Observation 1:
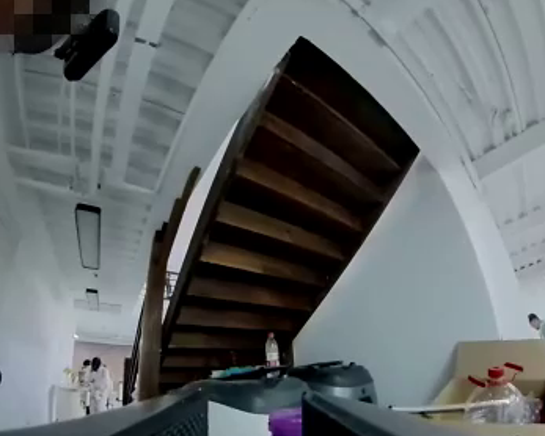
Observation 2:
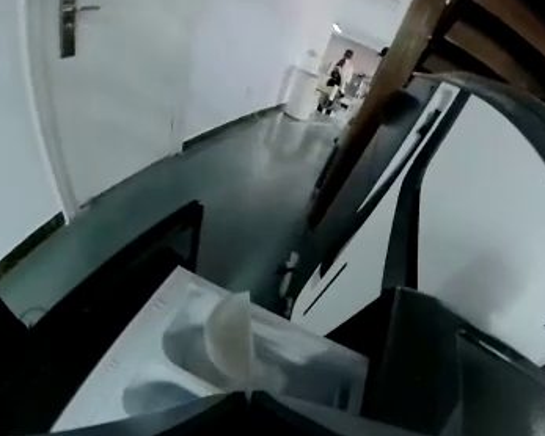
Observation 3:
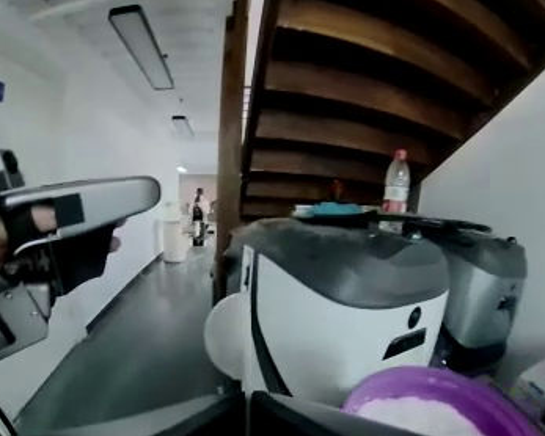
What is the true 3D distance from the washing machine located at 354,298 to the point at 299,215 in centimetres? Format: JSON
{"value_cm": 50}
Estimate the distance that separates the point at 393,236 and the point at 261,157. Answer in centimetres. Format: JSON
{"value_cm": 112}
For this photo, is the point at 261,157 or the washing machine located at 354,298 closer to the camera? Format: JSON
{"value": "washing machine located at 354,298"}
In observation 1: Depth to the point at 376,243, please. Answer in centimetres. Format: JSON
{"value_cm": 181}
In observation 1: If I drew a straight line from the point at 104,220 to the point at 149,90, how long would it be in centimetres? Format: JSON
{"value_cm": 152}
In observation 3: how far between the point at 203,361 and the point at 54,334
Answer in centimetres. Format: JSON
{"value_cm": 112}
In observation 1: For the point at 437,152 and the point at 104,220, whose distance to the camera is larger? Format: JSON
{"value": "point at 104,220"}
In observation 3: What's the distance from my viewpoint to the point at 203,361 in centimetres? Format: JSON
{"value_cm": 136}
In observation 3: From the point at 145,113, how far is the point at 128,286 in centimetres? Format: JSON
{"value_cm": 262}
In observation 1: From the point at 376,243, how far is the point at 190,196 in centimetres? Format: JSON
{"value_cm": 145}
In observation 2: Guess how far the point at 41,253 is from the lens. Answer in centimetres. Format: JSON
{"value_cm": 92}
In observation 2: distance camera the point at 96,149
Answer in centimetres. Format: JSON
{"value_cm": 120}
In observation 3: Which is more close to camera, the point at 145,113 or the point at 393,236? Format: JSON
{"value": "point at 393,236"}
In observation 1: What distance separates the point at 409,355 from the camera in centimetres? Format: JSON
{"value_cm": 132}
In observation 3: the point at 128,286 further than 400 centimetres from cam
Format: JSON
{"value": false}
